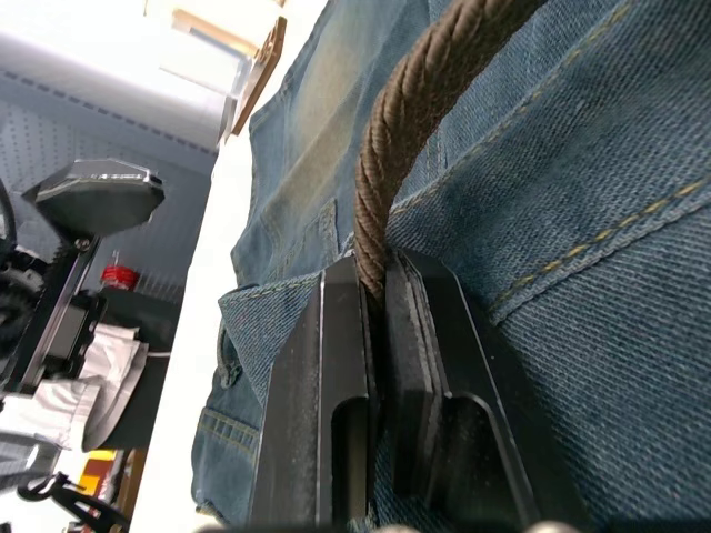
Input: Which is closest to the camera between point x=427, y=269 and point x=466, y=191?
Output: point x=427, y=269
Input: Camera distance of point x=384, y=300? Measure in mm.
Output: 71
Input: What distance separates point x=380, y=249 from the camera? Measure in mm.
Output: 78
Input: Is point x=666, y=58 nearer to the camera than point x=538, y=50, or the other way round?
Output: point x=666, y=58
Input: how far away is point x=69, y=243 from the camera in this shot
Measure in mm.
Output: 178
